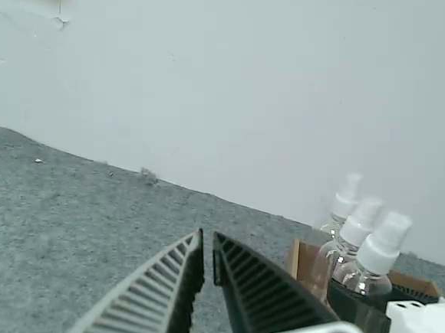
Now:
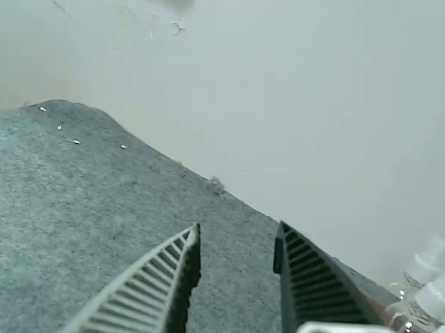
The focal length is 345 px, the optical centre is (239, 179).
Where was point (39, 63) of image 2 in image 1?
out of view
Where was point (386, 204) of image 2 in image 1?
[311, 153]
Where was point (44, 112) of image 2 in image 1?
out of view
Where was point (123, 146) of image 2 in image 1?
[38, 160]
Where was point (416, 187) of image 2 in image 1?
[333, 130]
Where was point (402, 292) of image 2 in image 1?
[333, 232]
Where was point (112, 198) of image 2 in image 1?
[34, 217]
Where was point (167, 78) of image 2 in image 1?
[65, 77]
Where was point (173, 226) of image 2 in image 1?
[107, 228]
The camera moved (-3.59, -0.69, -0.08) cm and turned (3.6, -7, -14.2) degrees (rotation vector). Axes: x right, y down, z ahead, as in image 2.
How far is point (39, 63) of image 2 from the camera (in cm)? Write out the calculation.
Same point in image 1: out of view, so can't triangulate
Depth ~ 61.2 cm
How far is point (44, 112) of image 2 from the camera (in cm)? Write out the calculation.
Same point in image 1: out of view, so can't triangulate
Depth ~ 52.4 cm
